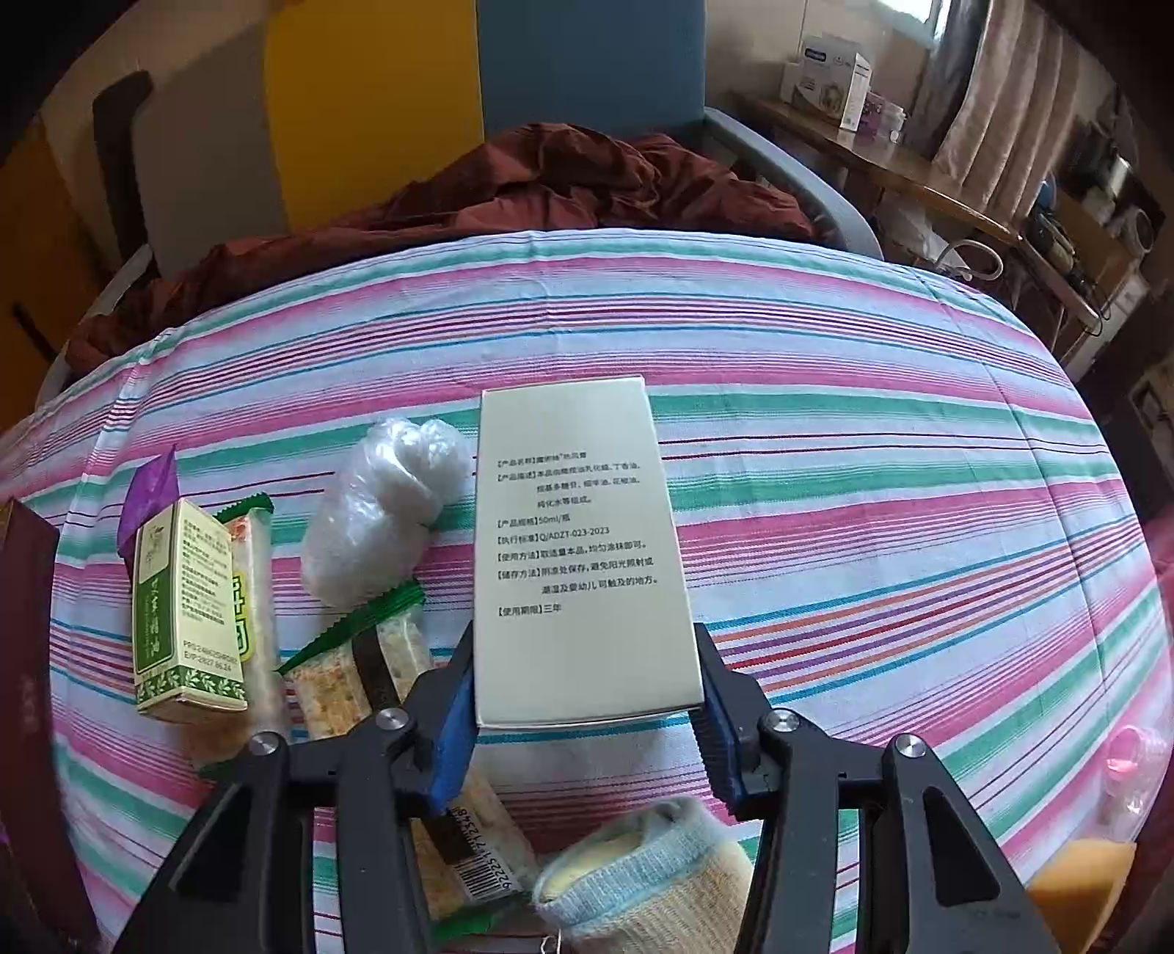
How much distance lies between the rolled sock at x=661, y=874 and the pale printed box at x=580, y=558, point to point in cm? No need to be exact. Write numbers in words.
Eight centimetres

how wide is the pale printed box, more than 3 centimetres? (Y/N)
Y

